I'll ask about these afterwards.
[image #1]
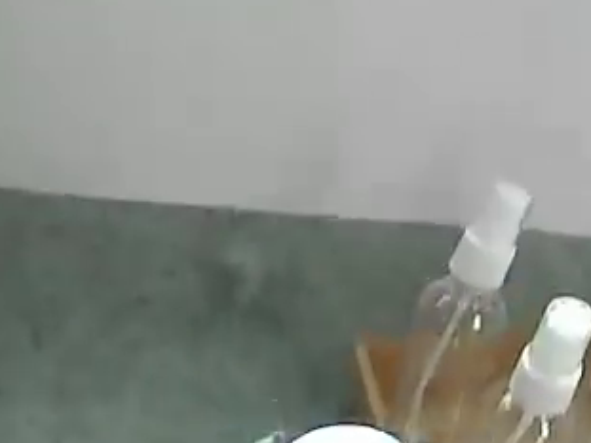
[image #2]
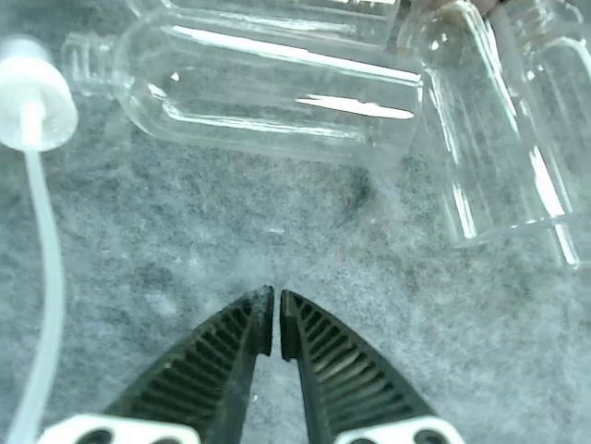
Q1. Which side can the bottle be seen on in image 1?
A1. Right

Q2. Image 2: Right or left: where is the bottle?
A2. Left

